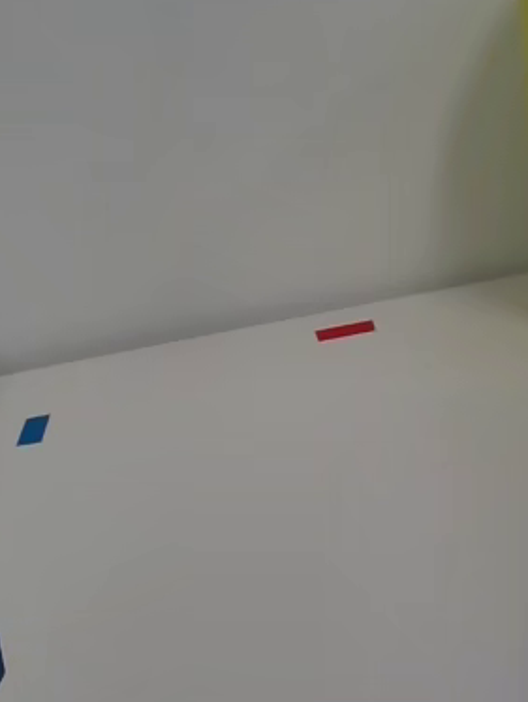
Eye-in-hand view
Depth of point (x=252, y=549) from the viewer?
About 0.380 m

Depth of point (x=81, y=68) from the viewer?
About 0.541 m

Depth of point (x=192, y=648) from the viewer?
About 0.327 m

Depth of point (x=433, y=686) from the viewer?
About 0.284 m

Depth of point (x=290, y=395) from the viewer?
About 0.516 m

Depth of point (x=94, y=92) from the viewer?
About 0.548 m

